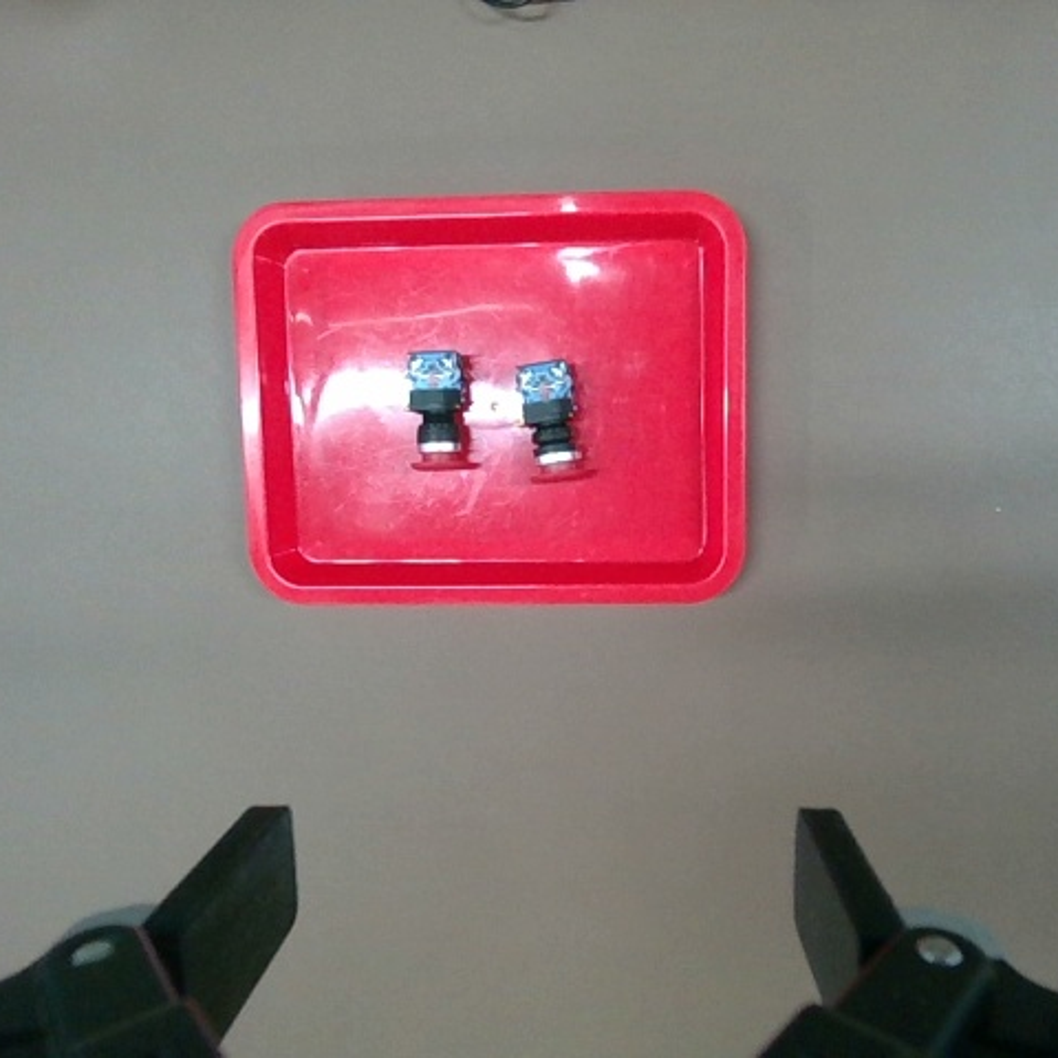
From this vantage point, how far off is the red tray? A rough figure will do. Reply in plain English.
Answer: Its depth is about 0.57 meters.
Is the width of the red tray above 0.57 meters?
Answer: nope
